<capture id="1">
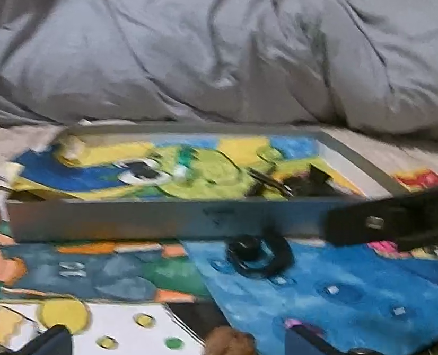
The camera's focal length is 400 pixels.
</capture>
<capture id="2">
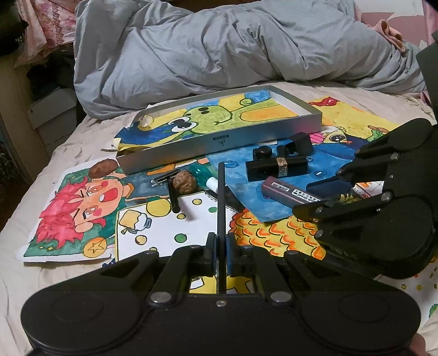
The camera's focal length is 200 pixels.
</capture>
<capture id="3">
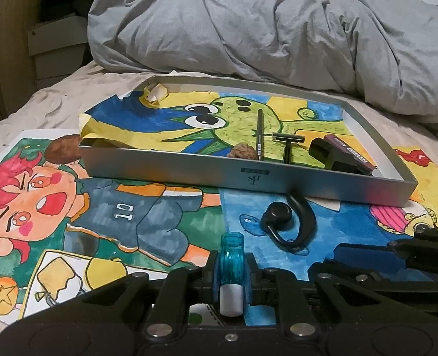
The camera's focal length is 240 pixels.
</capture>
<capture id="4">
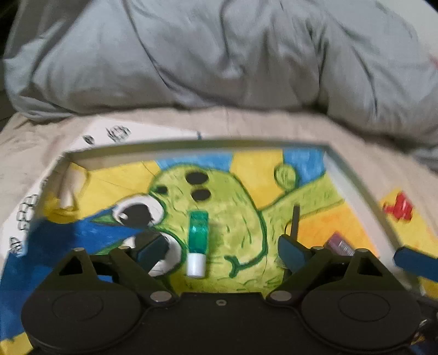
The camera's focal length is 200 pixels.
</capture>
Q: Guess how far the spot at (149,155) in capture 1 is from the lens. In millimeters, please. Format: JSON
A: {"value_mm": 492}
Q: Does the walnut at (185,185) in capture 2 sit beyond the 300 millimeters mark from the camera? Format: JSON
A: {"value": false}
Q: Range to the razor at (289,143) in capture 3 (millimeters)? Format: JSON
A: {"value_mm": 289}
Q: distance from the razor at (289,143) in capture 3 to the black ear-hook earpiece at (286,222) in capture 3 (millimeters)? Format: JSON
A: {"value_mm": 131}
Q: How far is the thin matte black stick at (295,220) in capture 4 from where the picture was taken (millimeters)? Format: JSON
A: {"value_mm": 201}
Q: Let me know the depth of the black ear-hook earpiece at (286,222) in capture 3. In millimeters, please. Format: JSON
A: {"value_mm": 190}
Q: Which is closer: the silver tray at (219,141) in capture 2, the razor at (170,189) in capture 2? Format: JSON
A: {"value": "razor"}
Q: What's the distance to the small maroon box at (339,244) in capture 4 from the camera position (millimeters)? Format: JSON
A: {"value_mm": 166}
